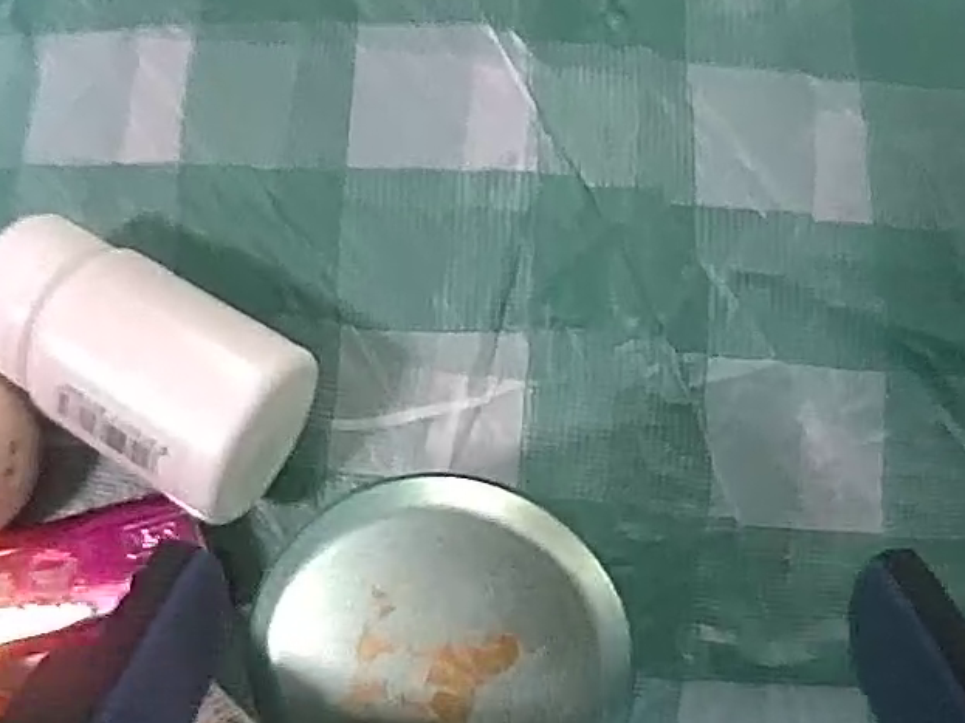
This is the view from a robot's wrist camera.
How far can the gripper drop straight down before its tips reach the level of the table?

approximately 3.2 cm

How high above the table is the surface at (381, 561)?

approximately 6.3 cm

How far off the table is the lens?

approximately 16.6 cm

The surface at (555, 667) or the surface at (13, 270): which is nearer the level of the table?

the surface at (13, 270)

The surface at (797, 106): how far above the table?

approximately 0.0 cm

